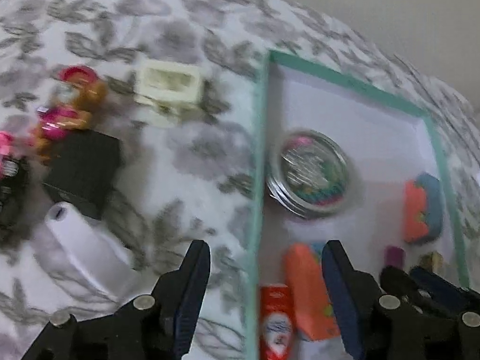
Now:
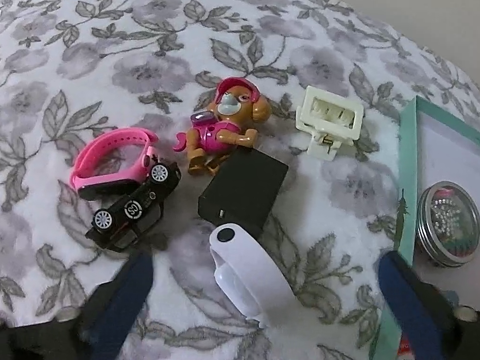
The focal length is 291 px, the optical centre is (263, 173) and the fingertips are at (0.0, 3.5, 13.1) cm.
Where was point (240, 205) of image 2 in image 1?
[75, 185]
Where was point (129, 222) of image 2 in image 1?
out of view
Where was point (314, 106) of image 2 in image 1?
[156, 77]
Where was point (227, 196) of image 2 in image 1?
[64, 179]
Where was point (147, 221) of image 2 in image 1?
[7, 214]
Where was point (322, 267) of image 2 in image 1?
[171, 234]
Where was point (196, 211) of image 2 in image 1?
[50, 199]
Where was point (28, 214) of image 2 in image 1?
out of view
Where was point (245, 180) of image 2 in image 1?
[79, 161]
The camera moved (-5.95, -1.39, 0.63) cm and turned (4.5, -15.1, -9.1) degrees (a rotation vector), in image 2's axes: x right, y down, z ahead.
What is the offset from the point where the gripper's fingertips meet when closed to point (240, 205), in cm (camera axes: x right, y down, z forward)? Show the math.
Same point in image 1: (75, 185)
Lens distortion: too large to triangulate
Depth by eye ≈ 16.8 cm
Right of the camera = (x - centre x) × depth / focal length = (240 - 263) × 16.8 / 291 = -1.3 cm
Down from the camera = (y - centre y) × depth / focal length = (205 - 173) × 16.8 / 291 = 1.8 cm
Offset = (right, down, depth) - fingertips = (-1.3, 1.8, 16.8) - (0.0, 3.5, 13.1) = (-1.3, -1.7, 3.7) cm
Would closing now pinch that exact spot? no
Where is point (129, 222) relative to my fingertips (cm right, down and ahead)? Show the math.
Same point in image 1: out of view, so can't triangulate
Depth by eye ≈ 15.1 cm
Right of the camera ≈ -7.6 cm
Down from the camera ≈ 2.8 cm
Offset = (right, down, depth) - fingertips = (-7.6, 2.8, 15.1) - (0.0, 3.5, 13.1) = (-7.6, -0.7, 2.0) cm
Would closing now pinch that exact spot? no
